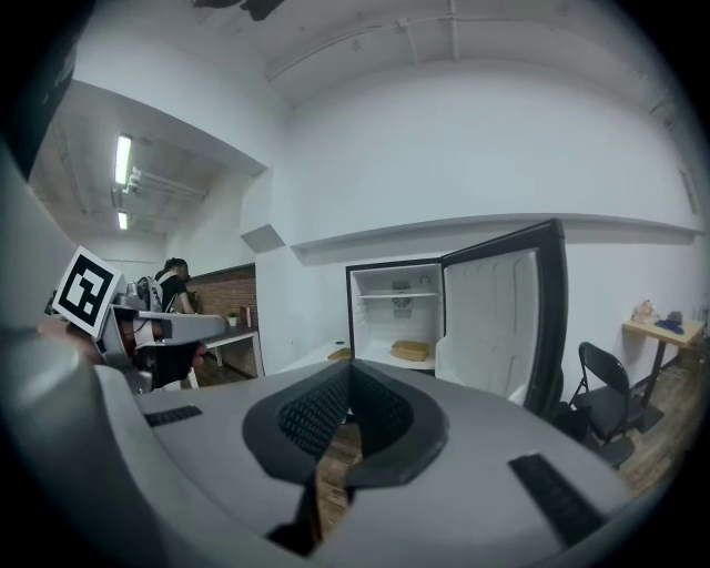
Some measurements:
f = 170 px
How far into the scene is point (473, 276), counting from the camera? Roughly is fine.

around 0.38m

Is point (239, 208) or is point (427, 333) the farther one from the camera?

point (239, 208)

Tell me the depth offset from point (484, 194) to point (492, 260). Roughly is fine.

around -0.41m

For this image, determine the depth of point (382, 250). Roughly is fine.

around 1.11m

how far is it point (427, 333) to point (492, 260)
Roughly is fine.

around 0.60m

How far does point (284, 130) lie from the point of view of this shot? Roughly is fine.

around 1.23m

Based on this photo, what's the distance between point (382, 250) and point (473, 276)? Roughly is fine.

around 0.76m

